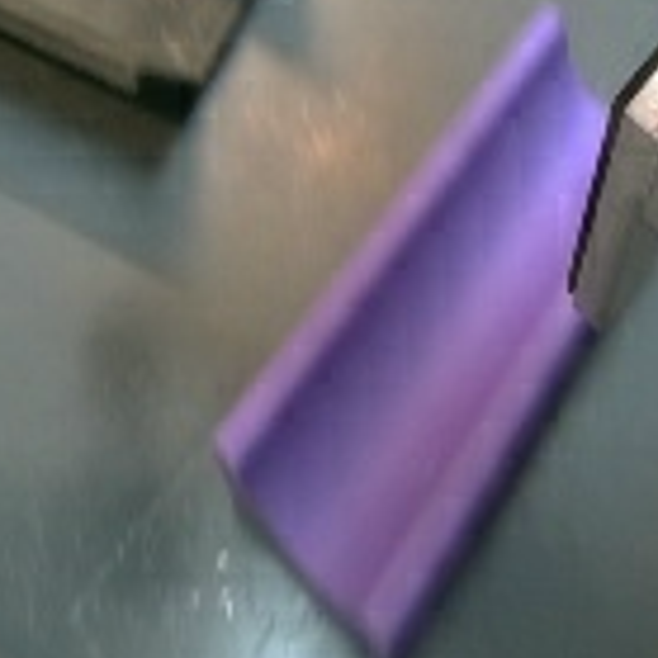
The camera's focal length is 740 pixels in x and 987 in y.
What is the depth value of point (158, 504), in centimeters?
about 22.1 centimeters
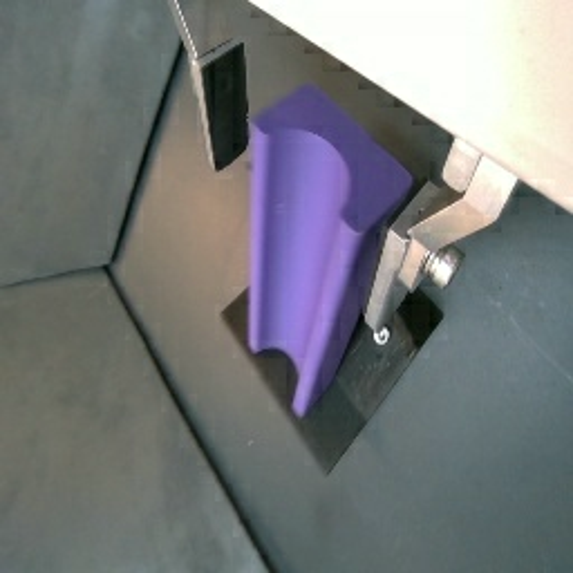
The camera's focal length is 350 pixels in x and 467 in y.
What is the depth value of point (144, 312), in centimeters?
about 39.0 centimeters
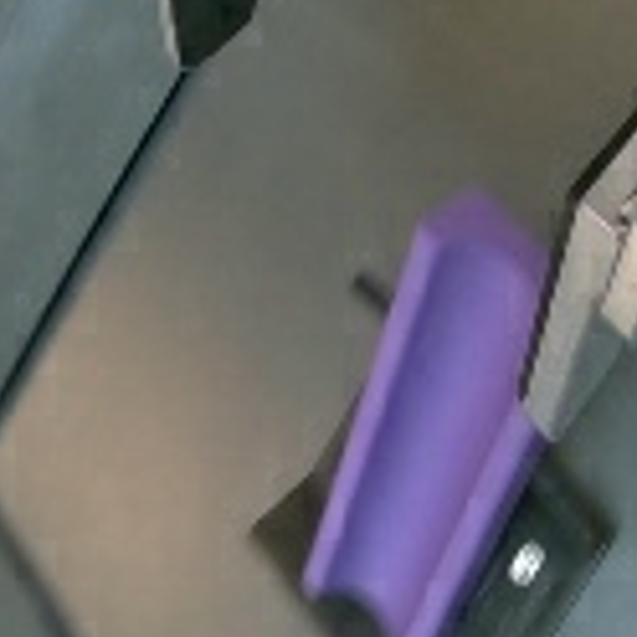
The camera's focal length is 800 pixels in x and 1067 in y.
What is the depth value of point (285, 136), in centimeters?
about 42.2 centimeters
